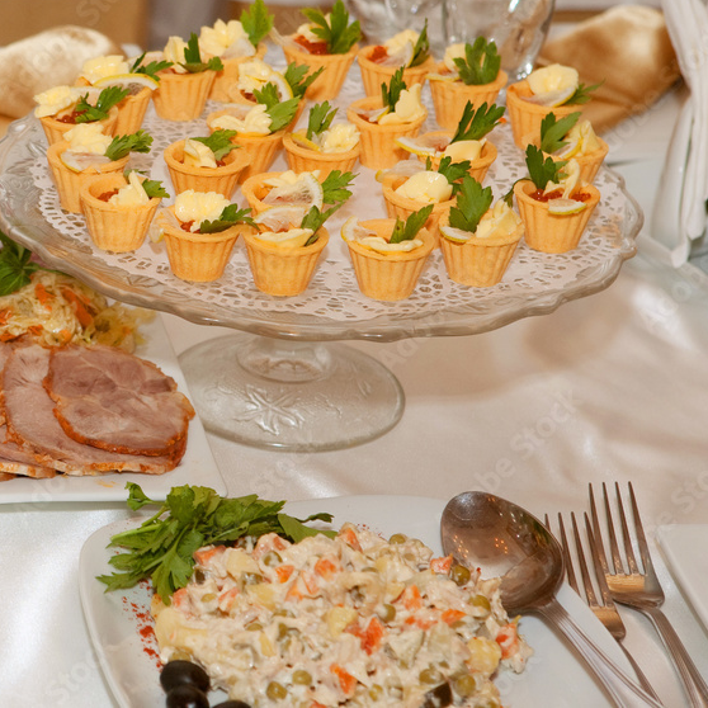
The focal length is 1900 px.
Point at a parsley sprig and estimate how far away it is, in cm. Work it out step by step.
Location: (193, 533)
Endpoints: (109, 558), (330, 515)
Apparent span = sqrt((330 - 109)^2 + (558 - 515)^2) = 225 px
True span: about 9.3 cm
Distance = focal length * true span / apparent span = 1900 * 9.3 / 225 = 78.5 cm
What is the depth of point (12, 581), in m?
0.818
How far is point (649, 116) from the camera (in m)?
1.238
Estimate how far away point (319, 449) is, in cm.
92.2
